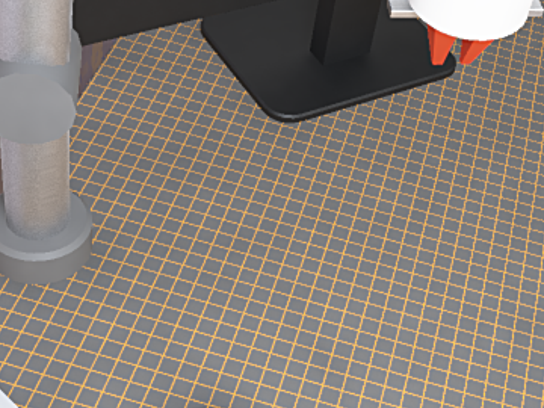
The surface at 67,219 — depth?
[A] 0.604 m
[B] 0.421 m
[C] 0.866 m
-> C
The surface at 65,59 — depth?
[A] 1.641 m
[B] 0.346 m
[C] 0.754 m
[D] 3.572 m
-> C
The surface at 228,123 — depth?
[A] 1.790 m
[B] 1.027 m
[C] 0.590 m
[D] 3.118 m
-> B
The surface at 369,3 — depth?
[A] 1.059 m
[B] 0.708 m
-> A
